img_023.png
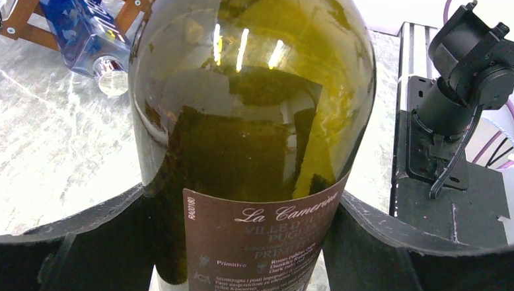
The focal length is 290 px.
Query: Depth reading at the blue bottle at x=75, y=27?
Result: 32.1 centimetres
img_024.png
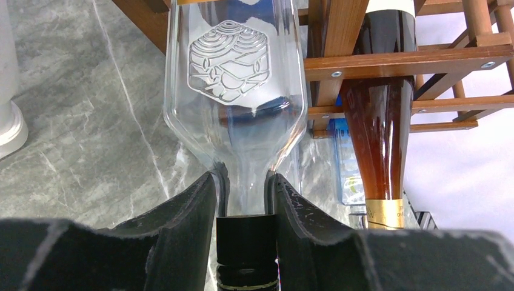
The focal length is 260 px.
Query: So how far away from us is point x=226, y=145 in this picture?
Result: 11.9 centimetres
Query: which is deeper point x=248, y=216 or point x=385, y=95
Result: Point x=385, y=95
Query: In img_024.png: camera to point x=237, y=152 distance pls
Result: 12.0 centimetres
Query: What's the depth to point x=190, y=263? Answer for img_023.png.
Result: 8.8 centimetres
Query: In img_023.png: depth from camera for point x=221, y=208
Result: 7.2 centimetres
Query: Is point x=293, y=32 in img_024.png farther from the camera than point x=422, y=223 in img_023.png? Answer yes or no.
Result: No
